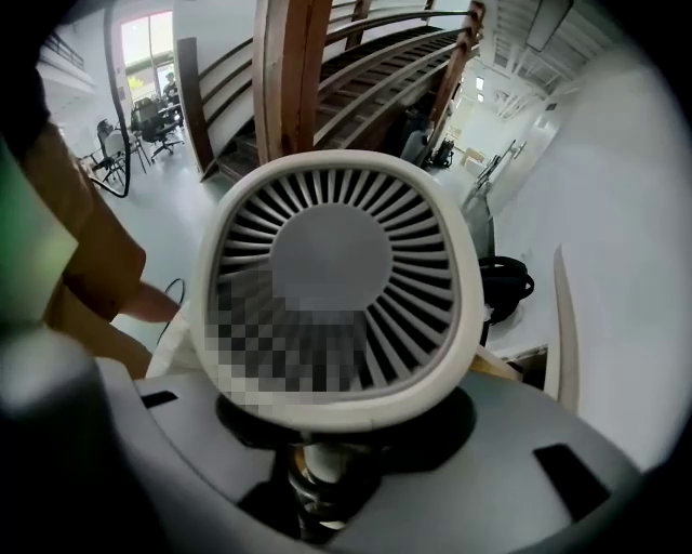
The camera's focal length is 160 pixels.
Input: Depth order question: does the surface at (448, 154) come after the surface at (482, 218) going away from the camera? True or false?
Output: true
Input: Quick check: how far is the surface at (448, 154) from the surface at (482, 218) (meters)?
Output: approx. 1.37m
